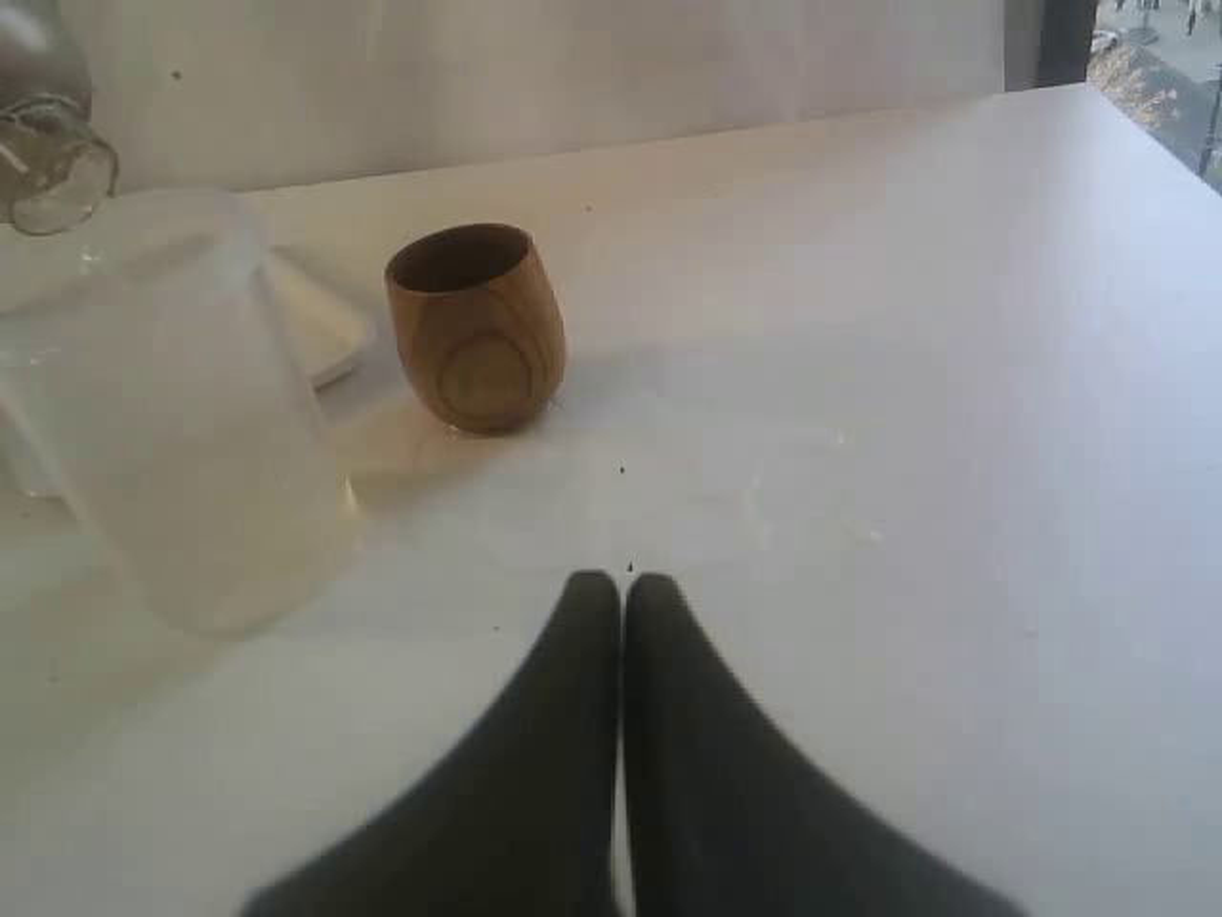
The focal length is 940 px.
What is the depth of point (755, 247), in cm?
59.3
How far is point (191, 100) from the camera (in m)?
0.76
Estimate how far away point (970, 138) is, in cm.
67.5
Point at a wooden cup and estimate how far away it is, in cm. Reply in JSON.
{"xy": [472, 300], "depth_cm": 41.5}
